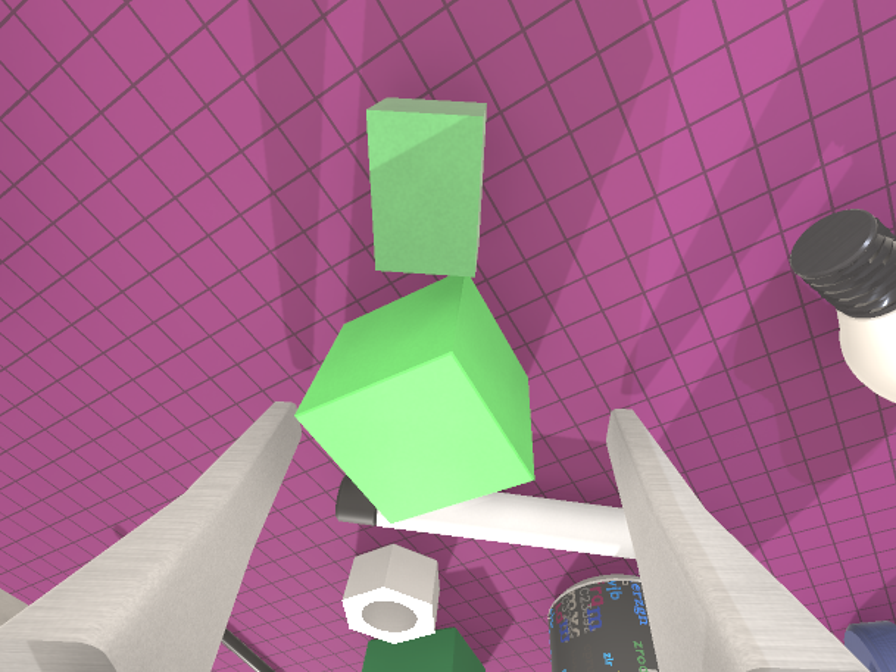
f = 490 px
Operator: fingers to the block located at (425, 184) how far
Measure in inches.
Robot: 2.9
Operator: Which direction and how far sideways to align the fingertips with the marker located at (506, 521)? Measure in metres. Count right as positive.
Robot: +0.017
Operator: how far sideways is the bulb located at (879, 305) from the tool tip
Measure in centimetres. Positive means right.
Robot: +8.8
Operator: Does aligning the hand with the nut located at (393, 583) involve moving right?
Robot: no
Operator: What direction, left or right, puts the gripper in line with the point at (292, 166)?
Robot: left
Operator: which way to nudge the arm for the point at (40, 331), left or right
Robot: left
